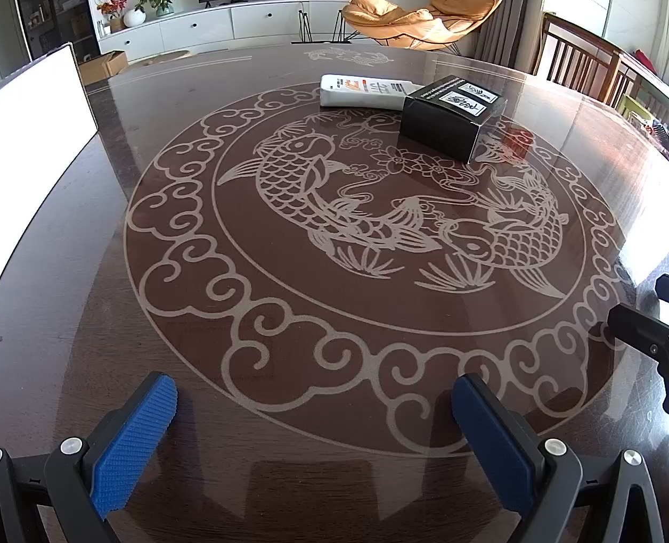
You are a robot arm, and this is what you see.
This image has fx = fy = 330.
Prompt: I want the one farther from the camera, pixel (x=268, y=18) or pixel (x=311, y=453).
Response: pixel (x=268, y=18)

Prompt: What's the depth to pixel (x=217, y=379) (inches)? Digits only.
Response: 4.4

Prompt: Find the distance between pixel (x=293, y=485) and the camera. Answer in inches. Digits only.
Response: 3.6

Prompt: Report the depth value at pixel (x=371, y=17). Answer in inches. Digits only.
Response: 54.0

